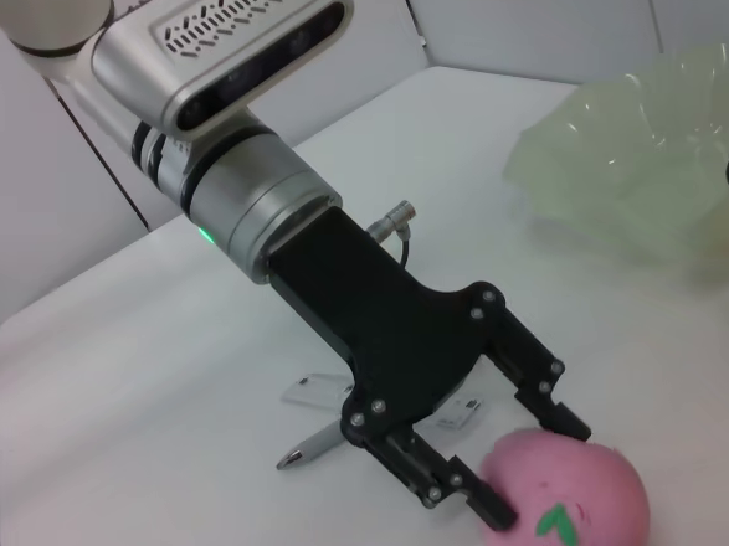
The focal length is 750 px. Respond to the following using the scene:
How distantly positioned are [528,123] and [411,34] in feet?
0.991

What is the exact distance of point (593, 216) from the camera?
432 millimetres

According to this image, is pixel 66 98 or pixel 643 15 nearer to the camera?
pixel 643 15

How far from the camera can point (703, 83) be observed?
0.529 metres

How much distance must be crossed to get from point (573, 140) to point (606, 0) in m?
0.156

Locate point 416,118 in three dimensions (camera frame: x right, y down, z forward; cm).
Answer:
(5.7, -17.0, 82.7)

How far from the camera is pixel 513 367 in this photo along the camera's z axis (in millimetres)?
304

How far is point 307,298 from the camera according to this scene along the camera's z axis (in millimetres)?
290

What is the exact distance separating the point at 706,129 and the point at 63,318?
607 mm

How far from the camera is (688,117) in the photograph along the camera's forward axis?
540mm

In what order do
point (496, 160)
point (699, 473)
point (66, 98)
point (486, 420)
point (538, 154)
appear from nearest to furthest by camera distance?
1. point (699, 473)
2. point (486, 420)
3. point (538, 154)
4. point (496, 160)
5. point (66, 98)

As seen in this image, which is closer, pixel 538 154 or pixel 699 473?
pixel 699 473

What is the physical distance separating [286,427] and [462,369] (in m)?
0.218

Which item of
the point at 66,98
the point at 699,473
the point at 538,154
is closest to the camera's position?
the point at 699,473

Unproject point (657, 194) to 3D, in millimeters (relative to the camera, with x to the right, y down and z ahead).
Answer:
(200, -54, 512)

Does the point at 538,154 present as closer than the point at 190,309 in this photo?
Yes

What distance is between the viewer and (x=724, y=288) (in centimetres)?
41.4

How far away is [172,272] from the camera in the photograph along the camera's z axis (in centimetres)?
75.0

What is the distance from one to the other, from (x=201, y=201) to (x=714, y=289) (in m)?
0.284

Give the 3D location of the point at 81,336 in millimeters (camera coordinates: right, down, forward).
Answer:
(-263, 60, 713)

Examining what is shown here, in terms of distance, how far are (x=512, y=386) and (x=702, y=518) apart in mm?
130

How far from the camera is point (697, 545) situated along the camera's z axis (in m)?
0.301

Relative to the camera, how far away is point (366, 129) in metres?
0.863
